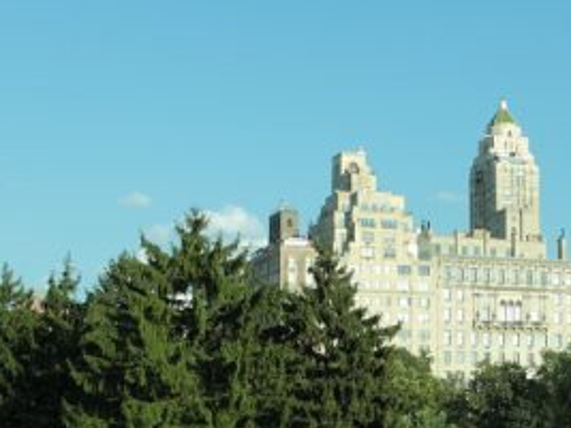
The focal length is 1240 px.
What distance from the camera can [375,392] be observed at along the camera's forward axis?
147 feet

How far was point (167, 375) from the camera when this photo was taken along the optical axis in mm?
42269

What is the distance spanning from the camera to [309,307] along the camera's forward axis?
1823 inches

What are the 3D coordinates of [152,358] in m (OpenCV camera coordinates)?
(-4.46, 4.94, 42.66)

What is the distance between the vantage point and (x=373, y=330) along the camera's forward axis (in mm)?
45535

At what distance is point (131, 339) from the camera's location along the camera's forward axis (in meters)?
43.8

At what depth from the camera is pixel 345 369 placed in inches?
1763

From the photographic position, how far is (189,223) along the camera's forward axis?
46.0 metres

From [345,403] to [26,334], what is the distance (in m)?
13.2

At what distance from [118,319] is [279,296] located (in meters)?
6.27

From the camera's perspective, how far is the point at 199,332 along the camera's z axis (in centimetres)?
4450

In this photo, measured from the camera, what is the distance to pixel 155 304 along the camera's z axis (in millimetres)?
44107

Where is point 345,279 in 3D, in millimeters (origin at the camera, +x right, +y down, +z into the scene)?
(2250, 2447, 46287)

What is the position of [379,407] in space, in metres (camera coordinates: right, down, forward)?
(3.41, 7.05, 44.63)
